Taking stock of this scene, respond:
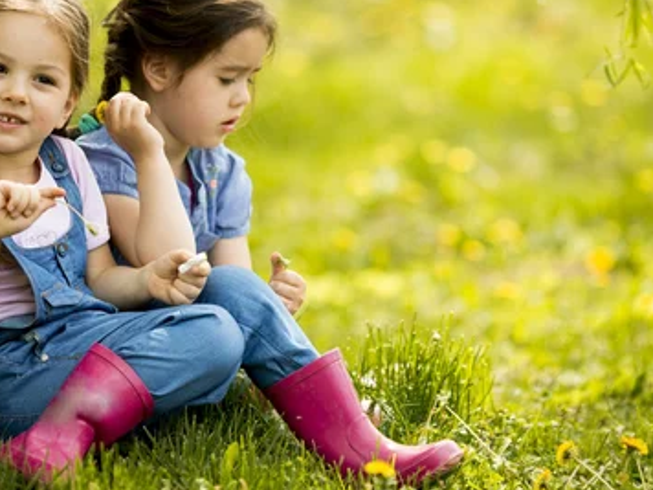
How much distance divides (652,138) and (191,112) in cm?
686

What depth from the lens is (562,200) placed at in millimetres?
11154

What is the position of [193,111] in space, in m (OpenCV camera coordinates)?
(-0.28, -0.28, 5.81)

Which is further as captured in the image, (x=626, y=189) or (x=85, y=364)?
(x=626, y=189)

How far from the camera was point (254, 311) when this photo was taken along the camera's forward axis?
5.44 m

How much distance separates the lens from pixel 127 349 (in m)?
5.12

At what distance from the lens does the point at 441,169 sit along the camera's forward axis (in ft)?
39.0

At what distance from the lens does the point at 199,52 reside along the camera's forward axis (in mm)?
5819

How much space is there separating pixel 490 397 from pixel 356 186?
17.1 feet

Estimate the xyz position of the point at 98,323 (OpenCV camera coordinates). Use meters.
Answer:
(-0.43, 0.15, 5.27)

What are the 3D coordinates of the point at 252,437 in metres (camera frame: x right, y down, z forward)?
(-0.14, 0.37, 5.32)

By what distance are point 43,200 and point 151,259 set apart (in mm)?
811

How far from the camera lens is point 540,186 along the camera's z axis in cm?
1162

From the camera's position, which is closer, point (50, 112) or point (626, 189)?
point (50, 112)

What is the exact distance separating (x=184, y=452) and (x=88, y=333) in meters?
0.32

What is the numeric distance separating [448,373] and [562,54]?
28.9ft

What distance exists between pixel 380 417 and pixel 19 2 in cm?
116

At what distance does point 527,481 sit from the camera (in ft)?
17.5

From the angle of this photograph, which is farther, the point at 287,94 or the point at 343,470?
the point at 287,94

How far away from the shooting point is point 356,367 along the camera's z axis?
20.3 ft

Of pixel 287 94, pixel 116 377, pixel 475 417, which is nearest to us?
pixel 116 377

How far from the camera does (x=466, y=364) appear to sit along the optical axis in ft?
20.0

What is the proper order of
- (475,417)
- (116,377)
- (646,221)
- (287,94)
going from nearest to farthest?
(116,377)
(475,417)
(646,221)
(287,94)
